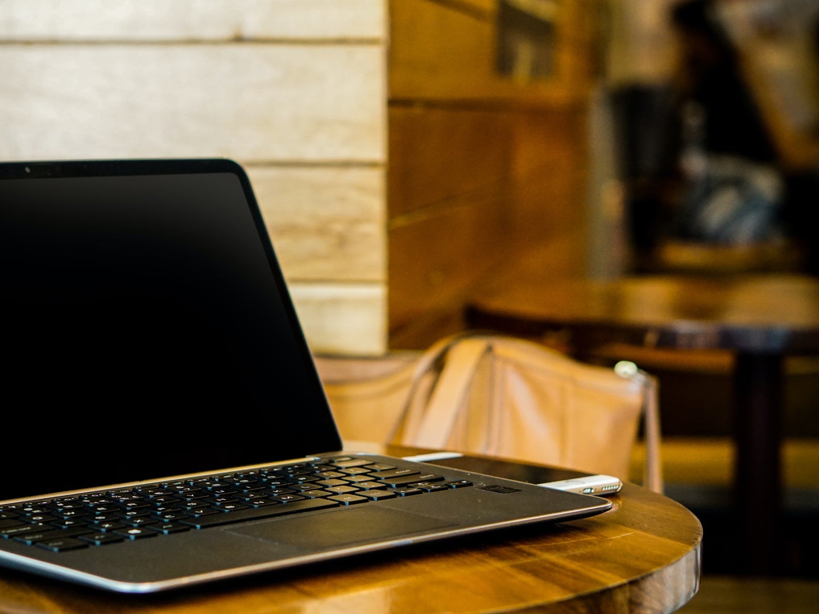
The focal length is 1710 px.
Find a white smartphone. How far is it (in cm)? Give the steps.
Pixel: (528, 472)
Opposite edges: (408, 456), (621, 487)
Size in pixels = √((621 - 408)² + (487 - 456)²) = 215 px
Physical size ≈ 11.3 cm
Depth = focal length · physical size / size in pixels = 1710 · 11.3 / 215 = 89.9 cm
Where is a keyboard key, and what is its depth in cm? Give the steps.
Pixel: (62, 544)
Opposite edges: (36, 544), (87, 543)
Size in pixels = √((87 - 36)² + (544 - 543)²) = 51 px
Physical size ≈ 2.3 cm
Depth = focal length · physical size / size in pixels = 1710 · 2.3 / 51 = 77.1 cm
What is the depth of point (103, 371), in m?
0.898
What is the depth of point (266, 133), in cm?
125.2
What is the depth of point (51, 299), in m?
0.892
